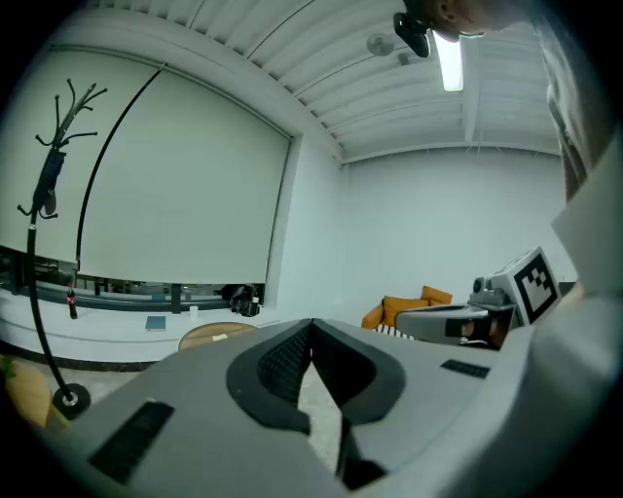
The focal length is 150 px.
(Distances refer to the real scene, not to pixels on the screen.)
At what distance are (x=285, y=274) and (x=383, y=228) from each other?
144.0cm

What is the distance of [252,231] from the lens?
1447 millimetres

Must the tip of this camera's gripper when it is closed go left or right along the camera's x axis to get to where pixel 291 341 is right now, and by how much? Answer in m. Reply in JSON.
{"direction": "left", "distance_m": 0.020}

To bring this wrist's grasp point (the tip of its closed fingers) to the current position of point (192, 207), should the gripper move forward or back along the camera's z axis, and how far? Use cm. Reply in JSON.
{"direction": "forward", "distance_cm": 87.9}

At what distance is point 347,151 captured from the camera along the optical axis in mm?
2198

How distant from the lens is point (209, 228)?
112.0 centimetres

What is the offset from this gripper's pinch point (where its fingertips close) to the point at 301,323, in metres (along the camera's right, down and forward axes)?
(-0.015, 0.002, -0.008)

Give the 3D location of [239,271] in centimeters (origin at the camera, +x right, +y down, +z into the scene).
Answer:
(-70.1, 22.5, 136.6)

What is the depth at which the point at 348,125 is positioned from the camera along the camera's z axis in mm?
1695

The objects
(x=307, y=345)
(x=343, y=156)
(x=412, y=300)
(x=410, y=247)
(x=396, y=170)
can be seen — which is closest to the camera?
(x=307, y=345)

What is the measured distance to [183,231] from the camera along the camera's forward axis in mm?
953

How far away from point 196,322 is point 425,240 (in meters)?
2.545

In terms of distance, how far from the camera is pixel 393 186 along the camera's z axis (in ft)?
6.115

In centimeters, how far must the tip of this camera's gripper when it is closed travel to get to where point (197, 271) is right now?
135.6

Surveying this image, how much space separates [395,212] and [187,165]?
237.2cm

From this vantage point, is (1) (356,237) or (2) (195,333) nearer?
(2) (195,333)

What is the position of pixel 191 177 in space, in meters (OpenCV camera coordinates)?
(-0.982, -0.592, 0.943)

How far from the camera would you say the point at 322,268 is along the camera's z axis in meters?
2.106

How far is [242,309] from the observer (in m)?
1.275

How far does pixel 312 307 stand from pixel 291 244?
39.21 inches

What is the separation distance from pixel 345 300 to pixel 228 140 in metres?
2.448

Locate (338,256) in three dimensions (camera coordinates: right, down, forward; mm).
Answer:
(427, 111, 2261)

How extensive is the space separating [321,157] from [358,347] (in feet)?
7.656

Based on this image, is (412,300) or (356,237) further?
(356,237)

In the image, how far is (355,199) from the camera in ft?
7.207

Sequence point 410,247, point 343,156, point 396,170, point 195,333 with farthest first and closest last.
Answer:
point 343,156 → point 396,170 → point 410,247 → point 195,333

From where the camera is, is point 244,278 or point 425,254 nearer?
point 244,278
